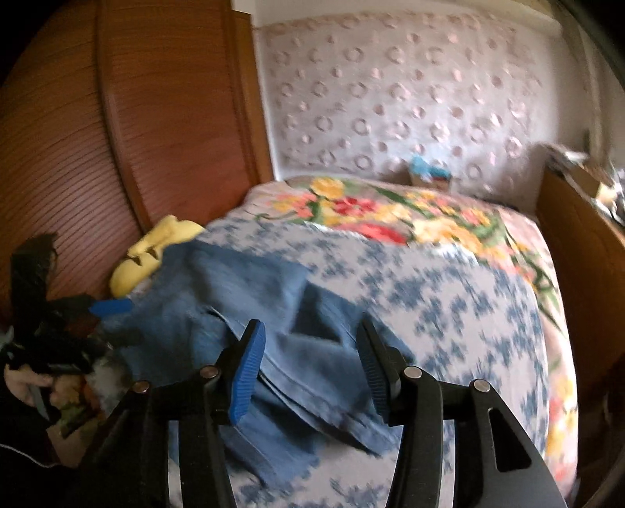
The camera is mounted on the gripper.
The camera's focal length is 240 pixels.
Depth-wise, of the spot at pixel column 418, row 95 and the spot at pixel column 418, row 142, the nearer is the spot at pixel column 418, row 95.
Depth-wise, of the spot at pixel column 166, row 83 and the spot at pixel column 454, row 207, the nearer is the spot at pixel column 166, row 83.
Depth-wise, of the spot at pixel column 161, row 112 and the spot at pixel column 418, row 210, the nearer is the spot at pixel column 161, row 112.
The distance from the camera to the spot at pixel column 180, row 78 comes out to 660 millimeters.
Straight-line distance, the spot at pixel column 166, row 83 to the spot at pixel column 180, row 78: 72 millimeters.
The spot at pixel column 418, row 95 and the spot at pixel column 454, row 207 are 983 millimeters apart.
